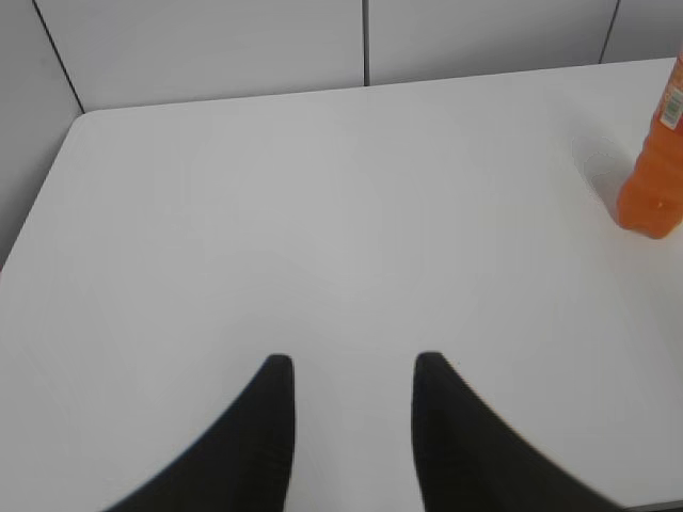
measured depth of the point at [445, 203] ... 53.0 cm
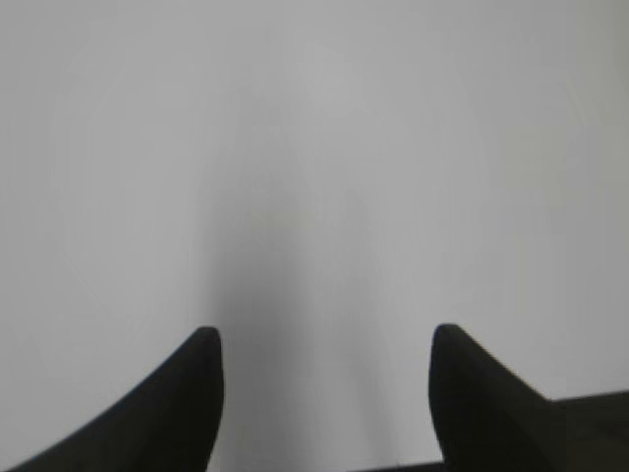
measured depth of the point at [166, 27] ... 41.7 cm
